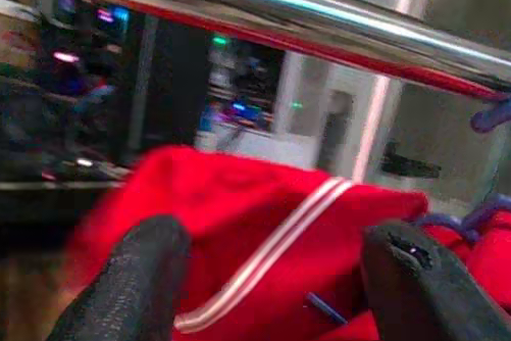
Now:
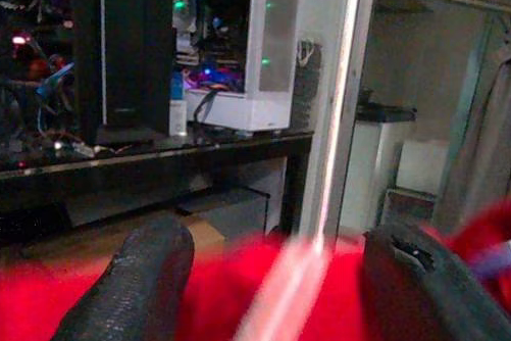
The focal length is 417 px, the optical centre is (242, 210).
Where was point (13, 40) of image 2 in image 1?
[58, 56]
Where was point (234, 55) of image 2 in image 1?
[266, 95]
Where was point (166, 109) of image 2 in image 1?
[194, 140]
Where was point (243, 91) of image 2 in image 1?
[272, 131]
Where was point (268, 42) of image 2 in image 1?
[300, 87]
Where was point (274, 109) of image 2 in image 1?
[301, 152]
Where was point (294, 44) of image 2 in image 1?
[325, 91]
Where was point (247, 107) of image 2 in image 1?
[274, 147]
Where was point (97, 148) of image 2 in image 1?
[122, 170]
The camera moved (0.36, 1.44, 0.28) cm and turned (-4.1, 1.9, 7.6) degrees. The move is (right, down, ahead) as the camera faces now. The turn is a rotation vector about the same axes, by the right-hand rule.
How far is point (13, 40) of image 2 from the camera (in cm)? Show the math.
In image 1: (58, 56)
Lens distortion: small
Corrected for the turn = (58, 56) rotated by (4.1, -1.9, -7.6) degrees = (14, 46)
Shift in y = 46 - 40 = 6 px, too small to triangulate
Depth ≈ 86.0 cm
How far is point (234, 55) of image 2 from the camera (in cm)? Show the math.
In image 1: (266, 95)
Lens distortion: small
Corrected for the turn = (266, 95) rotated by (4.1, -1.9, -7.6) degrees = (235, 61)
Shift in y = 61 - 55 = 6 px, too small to triangulate
Depth ≈ 113.5 cm
